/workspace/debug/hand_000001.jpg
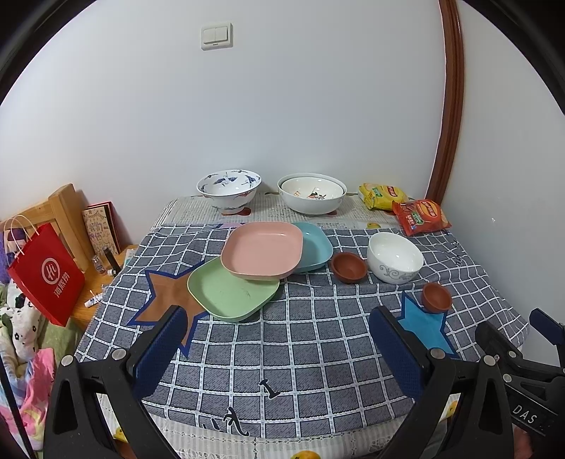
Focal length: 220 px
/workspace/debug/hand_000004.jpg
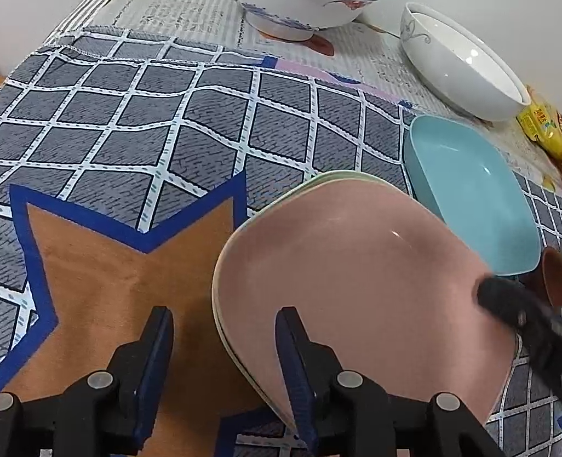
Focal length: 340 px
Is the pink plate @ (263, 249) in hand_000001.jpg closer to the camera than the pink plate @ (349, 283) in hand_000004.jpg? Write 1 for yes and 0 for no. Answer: 0
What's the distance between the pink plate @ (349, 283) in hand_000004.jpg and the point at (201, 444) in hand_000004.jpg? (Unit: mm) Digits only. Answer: 103
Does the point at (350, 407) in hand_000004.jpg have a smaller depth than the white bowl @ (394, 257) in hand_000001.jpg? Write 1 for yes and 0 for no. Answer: 1
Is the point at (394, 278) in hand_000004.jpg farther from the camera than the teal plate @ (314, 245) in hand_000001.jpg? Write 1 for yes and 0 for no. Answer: 0
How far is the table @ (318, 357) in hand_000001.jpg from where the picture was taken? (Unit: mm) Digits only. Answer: 282
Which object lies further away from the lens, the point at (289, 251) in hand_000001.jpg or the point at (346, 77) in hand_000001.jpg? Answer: point at (346, 77) in hand_000001.jpg
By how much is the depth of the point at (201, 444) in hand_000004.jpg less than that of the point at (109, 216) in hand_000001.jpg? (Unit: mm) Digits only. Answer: 526
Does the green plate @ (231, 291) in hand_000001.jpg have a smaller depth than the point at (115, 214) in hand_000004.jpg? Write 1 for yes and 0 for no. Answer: 0
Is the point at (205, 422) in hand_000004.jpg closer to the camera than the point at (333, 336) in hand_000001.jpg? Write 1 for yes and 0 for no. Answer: 1
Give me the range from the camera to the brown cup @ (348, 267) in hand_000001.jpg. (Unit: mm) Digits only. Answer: 419
